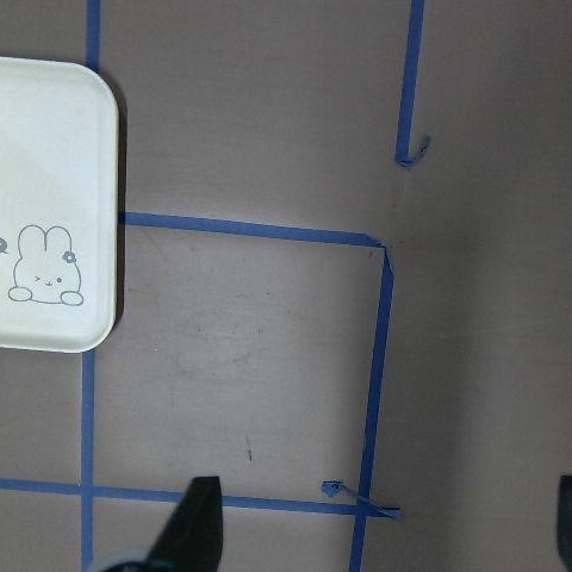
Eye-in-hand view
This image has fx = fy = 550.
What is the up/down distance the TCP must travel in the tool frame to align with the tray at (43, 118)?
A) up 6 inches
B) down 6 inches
A
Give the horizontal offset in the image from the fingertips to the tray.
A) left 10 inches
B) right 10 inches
A
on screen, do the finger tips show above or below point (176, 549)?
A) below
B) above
B
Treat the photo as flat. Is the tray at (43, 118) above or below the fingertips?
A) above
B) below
A
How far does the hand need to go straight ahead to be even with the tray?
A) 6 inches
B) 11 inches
B
